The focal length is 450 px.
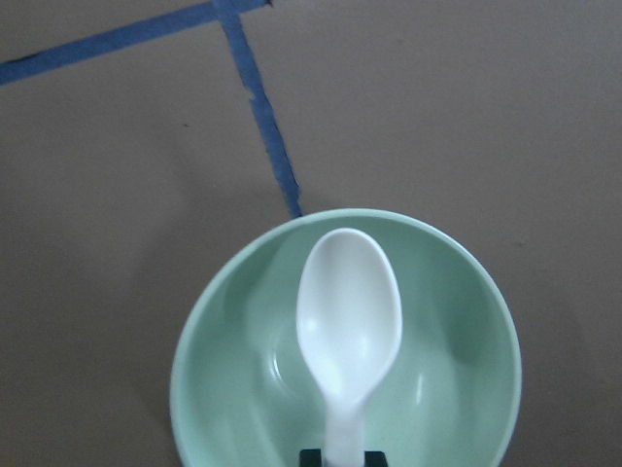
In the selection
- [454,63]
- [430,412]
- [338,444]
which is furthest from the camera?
[454,63]

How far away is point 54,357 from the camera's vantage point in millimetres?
213

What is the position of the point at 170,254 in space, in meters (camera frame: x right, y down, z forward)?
(-0.068, 0.009, 0.218)

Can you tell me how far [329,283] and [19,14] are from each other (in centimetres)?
19.1

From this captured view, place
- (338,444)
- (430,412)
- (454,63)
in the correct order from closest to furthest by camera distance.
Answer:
1. (338,444)
2. (430,412)
3. (454,63)

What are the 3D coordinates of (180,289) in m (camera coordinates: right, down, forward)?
(-0.063, 0.026, 0.219)

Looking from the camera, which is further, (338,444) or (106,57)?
(106,57)

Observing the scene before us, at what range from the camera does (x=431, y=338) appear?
0.706ft

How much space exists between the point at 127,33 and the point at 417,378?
21.4 cm

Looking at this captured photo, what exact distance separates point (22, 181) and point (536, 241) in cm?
25.5

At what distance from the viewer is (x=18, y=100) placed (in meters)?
0.204

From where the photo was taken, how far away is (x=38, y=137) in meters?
0.210

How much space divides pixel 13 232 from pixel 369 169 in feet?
0.553

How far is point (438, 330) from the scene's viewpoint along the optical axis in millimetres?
215

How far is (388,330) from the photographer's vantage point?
157 mm

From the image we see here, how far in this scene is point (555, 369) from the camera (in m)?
0.243

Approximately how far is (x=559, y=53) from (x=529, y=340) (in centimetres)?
15.3

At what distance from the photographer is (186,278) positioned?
8.62 inches

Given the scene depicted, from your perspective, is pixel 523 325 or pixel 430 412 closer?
pixel 430 412

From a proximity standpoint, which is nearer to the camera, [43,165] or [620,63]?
[43,165]

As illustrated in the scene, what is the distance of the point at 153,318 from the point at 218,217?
0.058m

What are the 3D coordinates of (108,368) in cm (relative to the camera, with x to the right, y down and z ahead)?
(-9.7, 6.3, 21.6)

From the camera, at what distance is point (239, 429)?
0.197m
